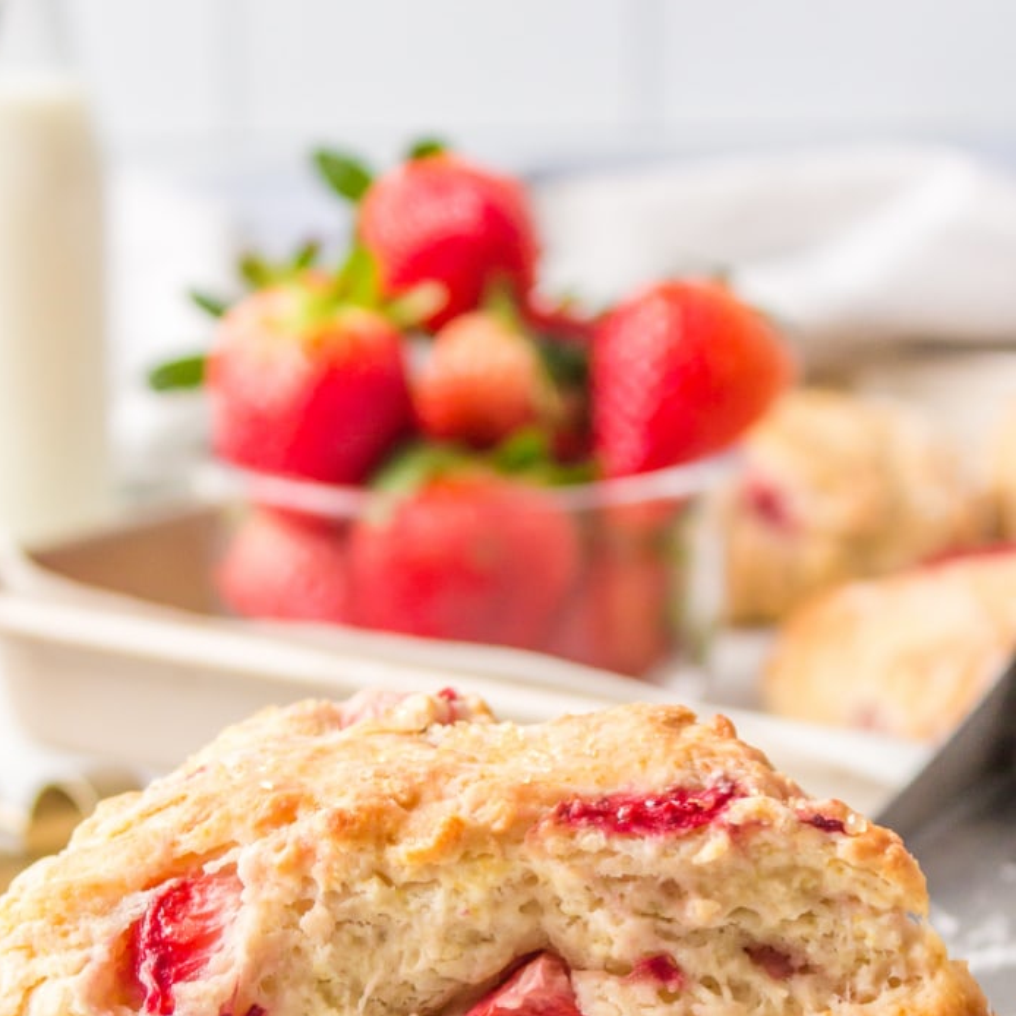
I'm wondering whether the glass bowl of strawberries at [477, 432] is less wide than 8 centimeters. nope
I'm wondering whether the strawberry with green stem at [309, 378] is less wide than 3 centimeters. nope
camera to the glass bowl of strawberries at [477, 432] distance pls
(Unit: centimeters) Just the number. 60.6
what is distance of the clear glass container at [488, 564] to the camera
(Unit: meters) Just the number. 0.597
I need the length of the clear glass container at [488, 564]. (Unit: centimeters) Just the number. 9.3
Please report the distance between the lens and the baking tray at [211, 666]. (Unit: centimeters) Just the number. 55.6
